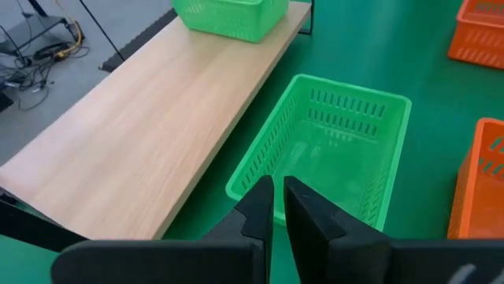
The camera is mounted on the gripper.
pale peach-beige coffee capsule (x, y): not in this picture
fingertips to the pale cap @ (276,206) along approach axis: no pale cap in view
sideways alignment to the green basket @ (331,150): right by 0.07 m
